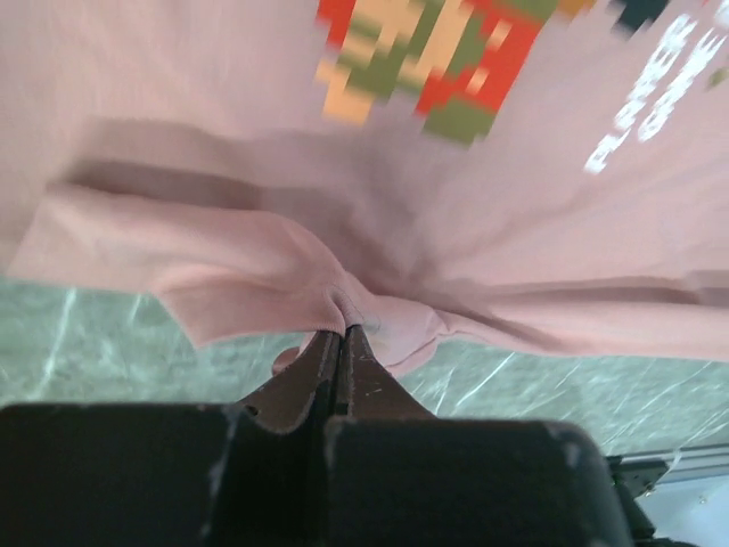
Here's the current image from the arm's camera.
* **measured depth of point (645, 467):** 52.9 centimetres.
* **sensor-to-point (504, 221) distance:** 26.4 centimetres.
* **direct distance point (504, 221)–point (645, 467):** 45.2 centimetres.
* **point (709, 122) or point (383, 129) in front:** Point (383, 129).
